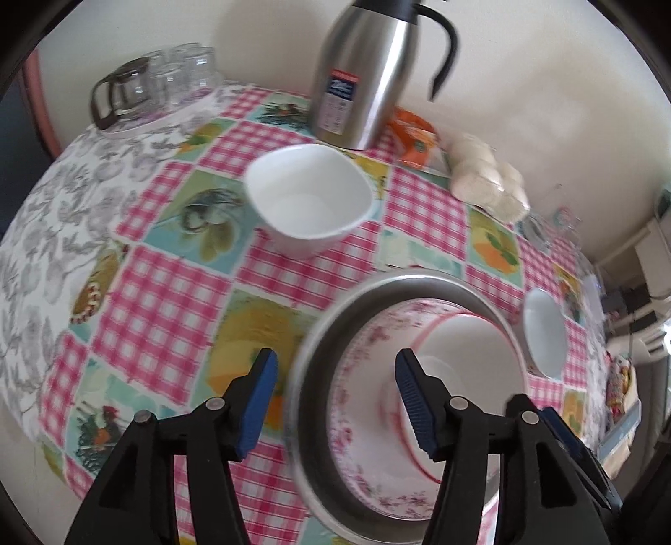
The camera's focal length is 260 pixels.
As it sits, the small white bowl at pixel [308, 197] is 6.2 centimeters tall.
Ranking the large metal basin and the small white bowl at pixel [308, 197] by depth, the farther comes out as the small white bowl.
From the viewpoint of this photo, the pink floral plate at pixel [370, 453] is 16.0 centimeters away.
